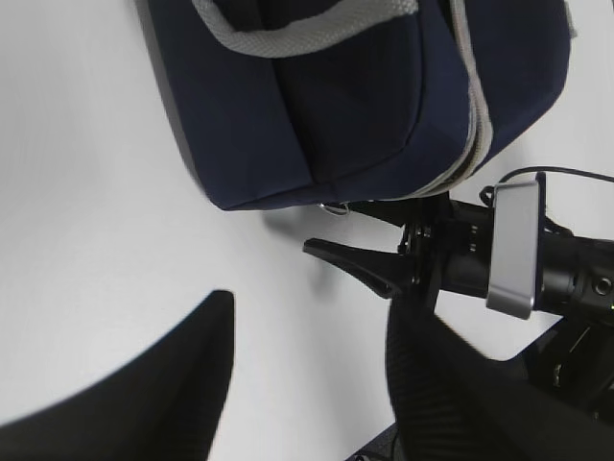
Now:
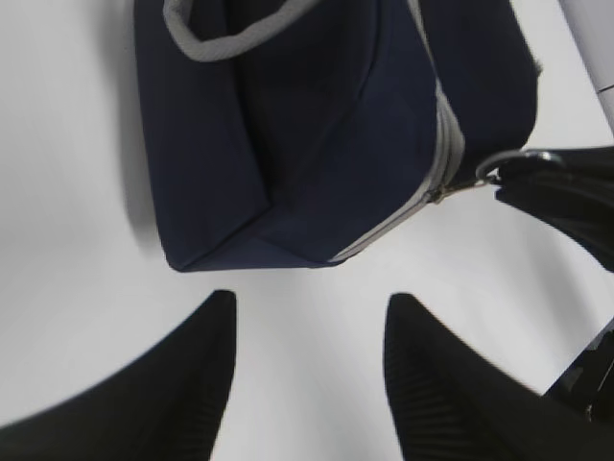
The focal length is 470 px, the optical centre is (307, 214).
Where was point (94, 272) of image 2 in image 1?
[90, 185]
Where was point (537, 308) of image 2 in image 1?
hidden
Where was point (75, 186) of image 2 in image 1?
[73, 93]
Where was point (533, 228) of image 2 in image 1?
hidden
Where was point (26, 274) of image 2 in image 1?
[18, 179]
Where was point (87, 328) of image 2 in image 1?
[80, 242]
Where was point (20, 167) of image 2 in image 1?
[16, 66]
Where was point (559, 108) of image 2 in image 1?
[579, 69]
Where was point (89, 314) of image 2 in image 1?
[83, 228]
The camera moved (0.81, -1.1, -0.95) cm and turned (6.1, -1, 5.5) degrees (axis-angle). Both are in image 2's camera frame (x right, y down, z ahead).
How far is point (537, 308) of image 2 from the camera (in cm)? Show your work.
Same point in image 1: hidden, so can't triangulate
Depth by eye ~ 51.9 cm
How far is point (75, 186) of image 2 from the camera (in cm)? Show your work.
Same point in image 1: (73, 93)
Lens distortion: small
Without the rotation = (73, 93) rotated by (-6.1, 1, -5.5) degrees = (80, 168)
Shift in y = 168 - 186 = -18 px
Pixels from centre = 168 - 214 = -46 px
Depth = (focal length * move down - pixels from centre * move ahead) / shift = (470 * (-1.1) - (-46) * (-0.95)) / (-18) = (-517 - 43.7) / (-18) = -560.7 / (-18) = 31.2 cm
